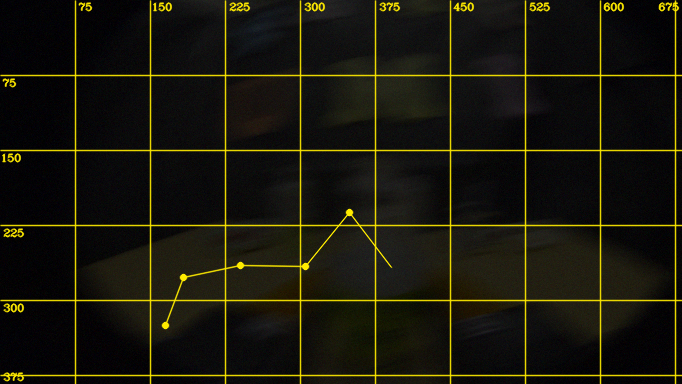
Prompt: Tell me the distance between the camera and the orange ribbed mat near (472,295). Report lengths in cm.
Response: 8.8 centimeters.

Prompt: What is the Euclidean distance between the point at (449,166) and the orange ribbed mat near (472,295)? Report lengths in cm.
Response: 53.1 centimeters.

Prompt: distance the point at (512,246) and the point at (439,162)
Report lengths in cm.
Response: 33.7 centimeters.

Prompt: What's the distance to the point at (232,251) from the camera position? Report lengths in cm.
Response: 43.6 centimeters.

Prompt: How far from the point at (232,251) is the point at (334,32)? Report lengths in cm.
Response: 89.3 centimeters.

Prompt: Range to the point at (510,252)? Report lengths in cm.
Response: 30.3 centimeters.

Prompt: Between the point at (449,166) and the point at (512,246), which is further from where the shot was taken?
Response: The point at (449,166).

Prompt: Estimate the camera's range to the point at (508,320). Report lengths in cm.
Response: 5.1 centimeters.

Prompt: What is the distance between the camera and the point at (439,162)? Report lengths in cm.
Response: 54.7 centimeters.

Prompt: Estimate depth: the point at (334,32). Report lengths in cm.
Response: 59.4 centimeters.

